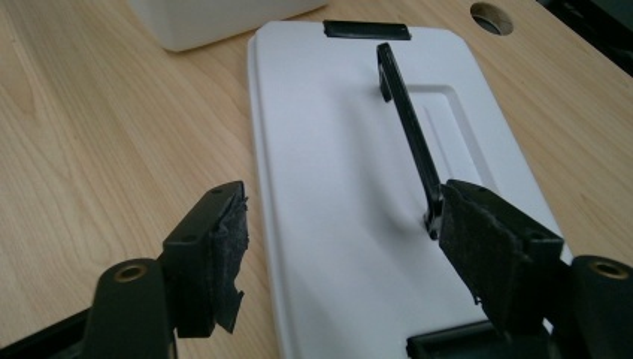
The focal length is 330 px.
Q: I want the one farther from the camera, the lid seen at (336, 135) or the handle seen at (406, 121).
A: It would be the lid.
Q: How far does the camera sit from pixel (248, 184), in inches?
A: Its depth is about 7.9 in.
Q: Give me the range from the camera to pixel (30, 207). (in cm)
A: 17.0 cm or so.
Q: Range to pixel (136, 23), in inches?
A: About 9.3 in.
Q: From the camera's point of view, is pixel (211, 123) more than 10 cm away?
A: yes
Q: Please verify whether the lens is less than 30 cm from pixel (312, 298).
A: yes
